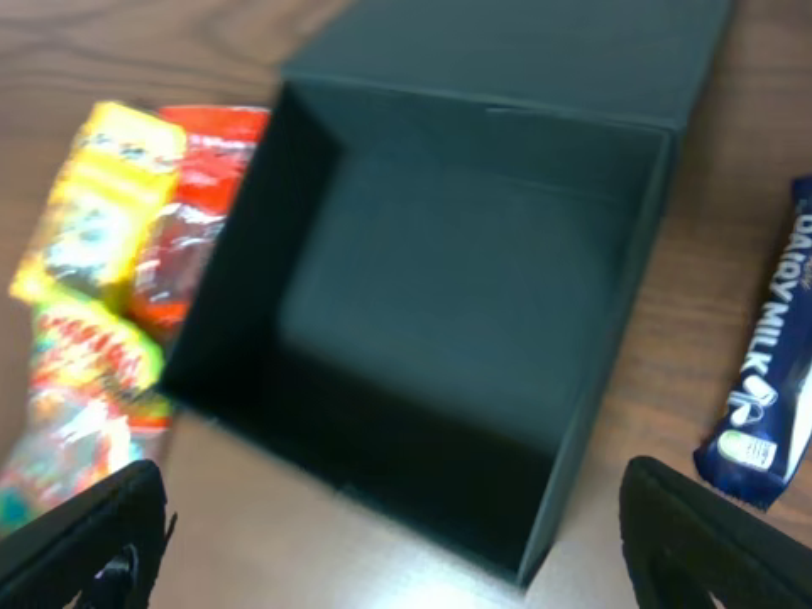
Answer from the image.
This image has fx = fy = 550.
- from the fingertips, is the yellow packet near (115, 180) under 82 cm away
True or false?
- True.
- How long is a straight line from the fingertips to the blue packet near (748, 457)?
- About 19.3 cm.
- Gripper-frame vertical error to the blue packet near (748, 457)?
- Down 7.6 cm.
